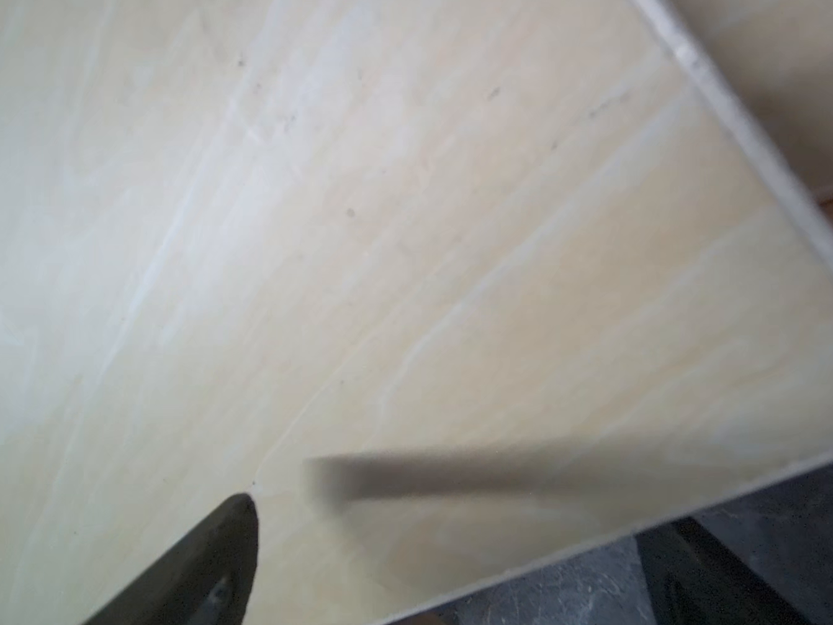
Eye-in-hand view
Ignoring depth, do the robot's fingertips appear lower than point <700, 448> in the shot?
yes
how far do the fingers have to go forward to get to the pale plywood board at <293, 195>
about 0.9 inches
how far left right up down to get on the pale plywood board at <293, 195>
left by 1.3 inches, then up by 2.6 inches
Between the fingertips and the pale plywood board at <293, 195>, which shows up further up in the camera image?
the pale plywood board at <293, 195>
